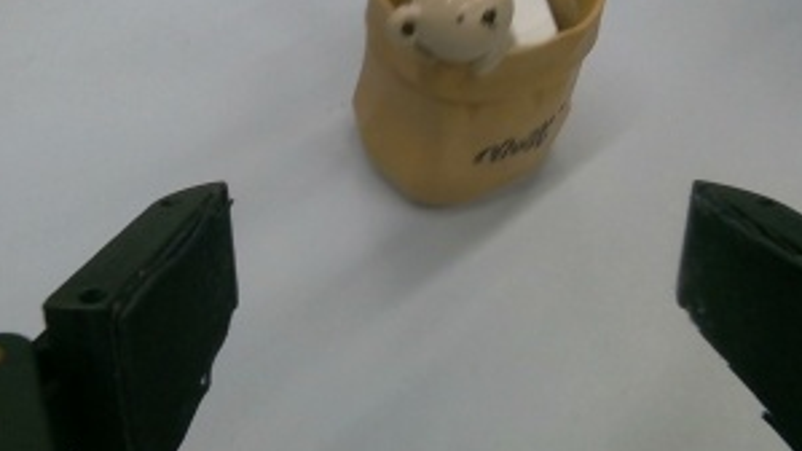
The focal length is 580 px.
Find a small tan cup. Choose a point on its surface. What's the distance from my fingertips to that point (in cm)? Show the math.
Where the fingertips would meet: pixel (447, 213), depth ~ 11.2 cm
Small tan cup: pixel (460, 127), depth ~ 19.0 cm
Forward = object depth - fingertip depth = 19.0 - 11.2 = 7.8 cm
Right of the fingertips ~ 1.2 cm
Down from the fingertips ~ -2.3 cm
Distance = sqrt(forward**2 + right**2 + down**2) = sqrt(7.8**2 + 1.2**2 + (-2.3)**2) = 8.2 cm
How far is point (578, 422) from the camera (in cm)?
18.6
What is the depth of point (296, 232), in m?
0.223
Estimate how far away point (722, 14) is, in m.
0.308
